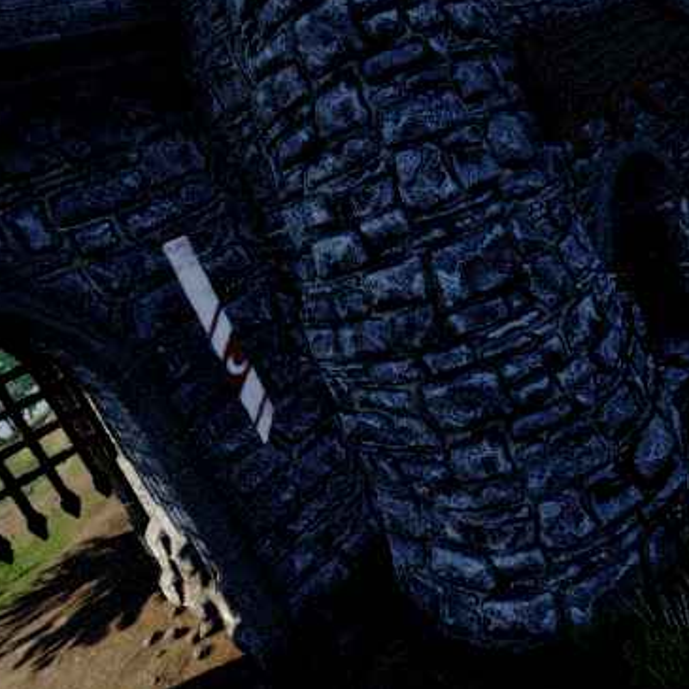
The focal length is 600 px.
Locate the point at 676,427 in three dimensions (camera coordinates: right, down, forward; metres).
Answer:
(4.52, 1.12, 7.88)

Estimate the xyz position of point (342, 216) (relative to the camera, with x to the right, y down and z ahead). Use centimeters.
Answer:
(1, -144, 662)

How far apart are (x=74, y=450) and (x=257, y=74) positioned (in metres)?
6.84

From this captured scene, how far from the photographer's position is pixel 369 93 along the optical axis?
601cm

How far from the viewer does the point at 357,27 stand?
231 inches

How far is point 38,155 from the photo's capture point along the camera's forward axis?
7.51m

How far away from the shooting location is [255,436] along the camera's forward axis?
9.18 m

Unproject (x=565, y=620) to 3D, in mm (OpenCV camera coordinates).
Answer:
(2556, 3095, 7075)

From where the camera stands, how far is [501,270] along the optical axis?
614 centimetres

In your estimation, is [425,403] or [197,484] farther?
[197,484]

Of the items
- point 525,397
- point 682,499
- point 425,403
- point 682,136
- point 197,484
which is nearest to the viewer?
point 525,397

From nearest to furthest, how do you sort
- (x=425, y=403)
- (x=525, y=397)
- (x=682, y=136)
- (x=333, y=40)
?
(x=333, y=40) → (x=525, y=397) → (x=425, y=403) → (x=682, y=136)

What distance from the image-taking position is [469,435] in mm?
6778

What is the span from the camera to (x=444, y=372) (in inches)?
259

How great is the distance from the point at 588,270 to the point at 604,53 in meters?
3.70

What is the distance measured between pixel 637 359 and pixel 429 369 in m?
2.96

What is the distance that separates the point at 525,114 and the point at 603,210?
9.10 ft

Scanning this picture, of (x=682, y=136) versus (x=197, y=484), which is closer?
(x=197, y=484)

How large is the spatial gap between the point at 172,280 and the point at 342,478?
408cm

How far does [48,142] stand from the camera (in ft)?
24.8

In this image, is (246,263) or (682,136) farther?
(682,136)

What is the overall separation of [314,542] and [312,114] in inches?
252

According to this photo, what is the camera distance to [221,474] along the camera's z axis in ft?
29.2
